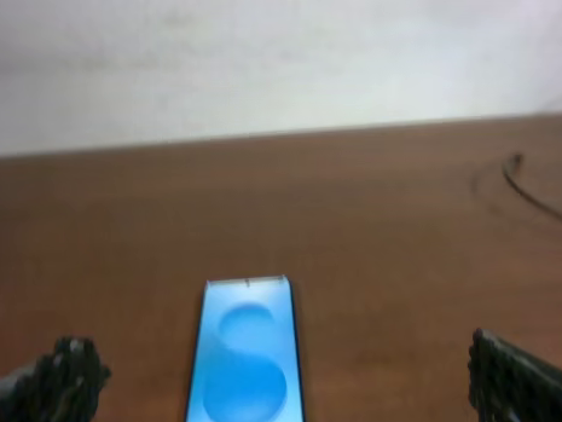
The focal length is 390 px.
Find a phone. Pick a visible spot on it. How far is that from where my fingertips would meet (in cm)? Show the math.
Where the fingertips would meet: pixel (284, 358), depth ≈ 9.5 cm
Phone: pixel (245, 379), depth ≈ 27.1 cm
Ahead = object depth − fingertip depth = 27.1 − 9.5 = 17.6 cm
Right of the fingertips ≈ -2.8 cm
Down from the fingertips ≈ 7.7 cm
Total distance = √(ahead² + right² + down²) = √(17.6² + (-2.8)² + 7.7²) = 19.4 cm
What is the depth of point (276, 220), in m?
0.424
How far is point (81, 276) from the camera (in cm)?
36.1
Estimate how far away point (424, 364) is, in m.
0.277
